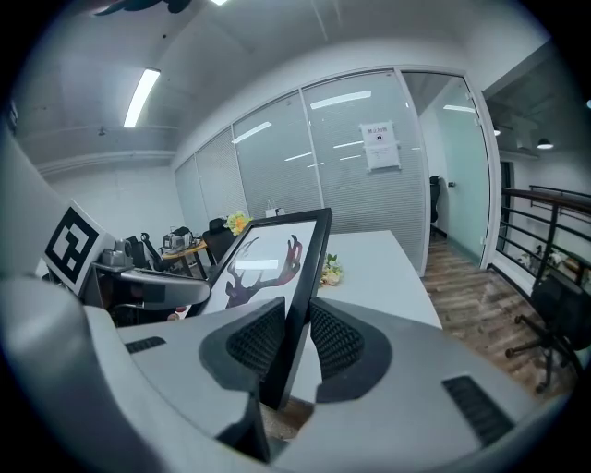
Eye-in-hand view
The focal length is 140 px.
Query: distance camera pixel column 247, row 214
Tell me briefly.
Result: Somewhere near 2.00 metres.
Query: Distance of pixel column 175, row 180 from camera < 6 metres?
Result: yes
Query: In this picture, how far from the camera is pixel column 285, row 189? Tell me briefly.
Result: 1.67 metres from the camera.
